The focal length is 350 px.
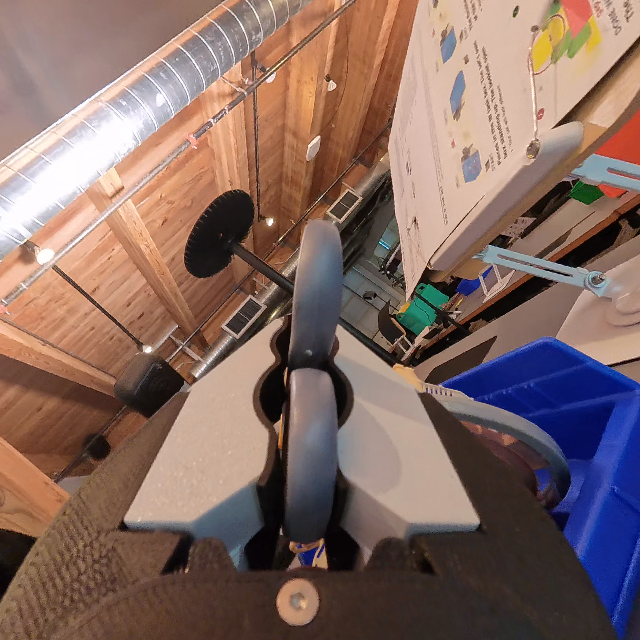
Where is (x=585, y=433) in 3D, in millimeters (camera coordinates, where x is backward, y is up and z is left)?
(-248, -82, -183)

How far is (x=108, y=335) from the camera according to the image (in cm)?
392.4

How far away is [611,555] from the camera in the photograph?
16.4cm

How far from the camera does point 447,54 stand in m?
0.382

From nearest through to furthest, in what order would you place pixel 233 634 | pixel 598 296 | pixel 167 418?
1. pixel 233 634
2. pixel 167 418
3. pixel 598 296

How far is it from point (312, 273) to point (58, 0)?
1.928 m

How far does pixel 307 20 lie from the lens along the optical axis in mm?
3507

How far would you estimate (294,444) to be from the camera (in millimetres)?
72

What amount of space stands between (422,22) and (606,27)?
279mm

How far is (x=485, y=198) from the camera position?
315mm

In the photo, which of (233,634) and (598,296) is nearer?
(233,634)

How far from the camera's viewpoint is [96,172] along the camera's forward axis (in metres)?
1.706

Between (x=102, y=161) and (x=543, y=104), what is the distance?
1.951 m

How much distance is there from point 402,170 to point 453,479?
0.557m

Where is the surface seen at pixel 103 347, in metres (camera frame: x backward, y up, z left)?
(-3.980, -0.357, 2.537)

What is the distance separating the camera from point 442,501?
6.5 cm

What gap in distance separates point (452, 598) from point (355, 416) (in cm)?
4.3

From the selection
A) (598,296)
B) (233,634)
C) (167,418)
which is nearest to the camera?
(233,634)

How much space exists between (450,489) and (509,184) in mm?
278

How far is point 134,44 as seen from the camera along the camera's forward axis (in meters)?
1.324

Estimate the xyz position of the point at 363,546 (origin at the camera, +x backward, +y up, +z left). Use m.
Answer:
(-0.070, -0.049, -0.009)
